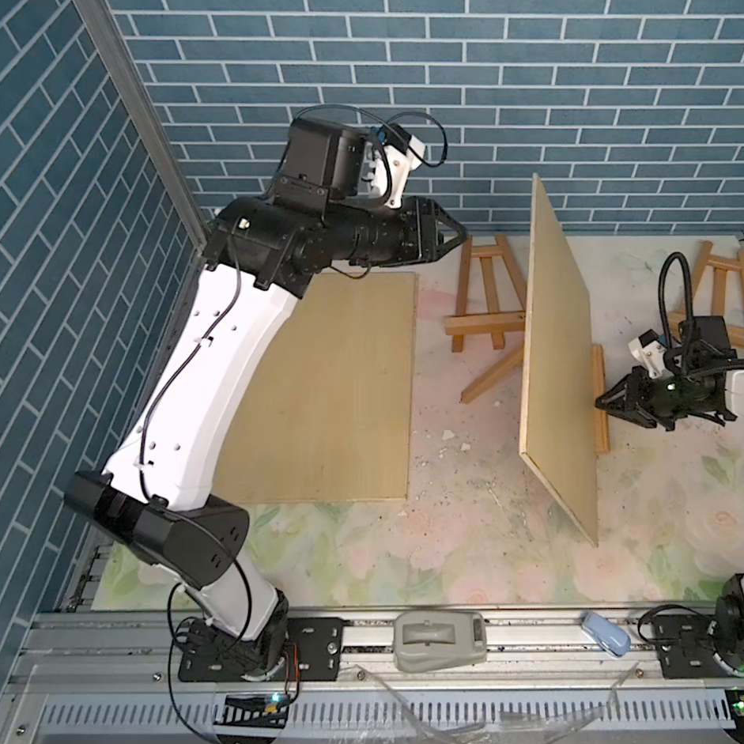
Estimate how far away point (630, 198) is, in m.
1.196
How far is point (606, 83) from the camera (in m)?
1.002
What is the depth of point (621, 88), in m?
1.007
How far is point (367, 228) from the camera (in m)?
0.559
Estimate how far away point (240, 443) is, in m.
0.935
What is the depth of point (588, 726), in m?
0.699
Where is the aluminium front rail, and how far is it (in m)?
(544, 682), 0.736 m
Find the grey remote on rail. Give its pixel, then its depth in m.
(423, 639), 0.731 m
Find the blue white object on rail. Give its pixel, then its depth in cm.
(612, 637), 74.7 cm
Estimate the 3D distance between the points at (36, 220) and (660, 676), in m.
1.010
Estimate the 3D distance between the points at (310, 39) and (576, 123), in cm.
48.1
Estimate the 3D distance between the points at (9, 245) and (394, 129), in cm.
52.2
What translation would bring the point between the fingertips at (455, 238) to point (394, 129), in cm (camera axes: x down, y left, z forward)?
-10.9, 6.4, -6.3
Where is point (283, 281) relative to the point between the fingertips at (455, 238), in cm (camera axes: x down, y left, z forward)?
5.2, 13.4, -21.8
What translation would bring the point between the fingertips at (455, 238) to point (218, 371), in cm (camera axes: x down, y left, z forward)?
11.9, 17.6, -24.2
